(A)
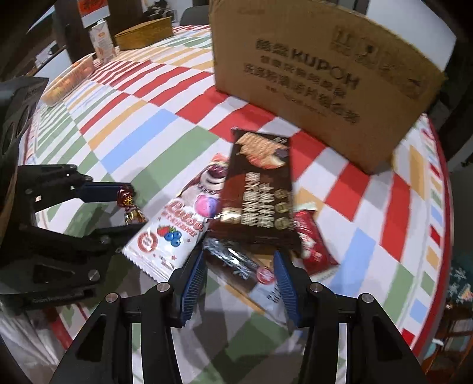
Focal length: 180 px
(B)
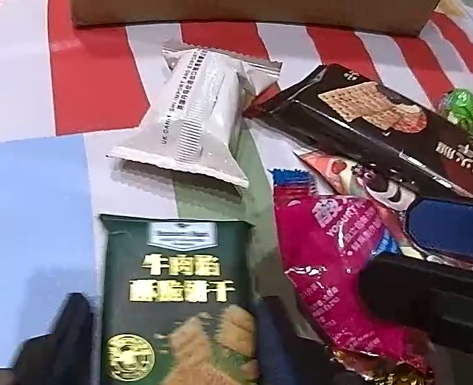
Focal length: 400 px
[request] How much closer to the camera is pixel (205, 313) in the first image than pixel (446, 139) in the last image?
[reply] 0.037 m.
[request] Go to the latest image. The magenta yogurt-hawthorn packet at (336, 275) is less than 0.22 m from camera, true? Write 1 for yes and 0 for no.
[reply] 1
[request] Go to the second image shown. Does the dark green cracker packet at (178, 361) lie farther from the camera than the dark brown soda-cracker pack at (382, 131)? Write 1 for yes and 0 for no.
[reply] 0
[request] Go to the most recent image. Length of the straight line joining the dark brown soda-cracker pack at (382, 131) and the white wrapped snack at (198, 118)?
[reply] Approx. 0.073 m.
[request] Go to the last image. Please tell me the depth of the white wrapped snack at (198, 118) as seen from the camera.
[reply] Approx. 0.140 m.
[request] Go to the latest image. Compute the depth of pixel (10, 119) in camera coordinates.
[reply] Approx. 0.152 m.
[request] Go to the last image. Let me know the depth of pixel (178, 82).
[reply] Approx. 0.146 m.
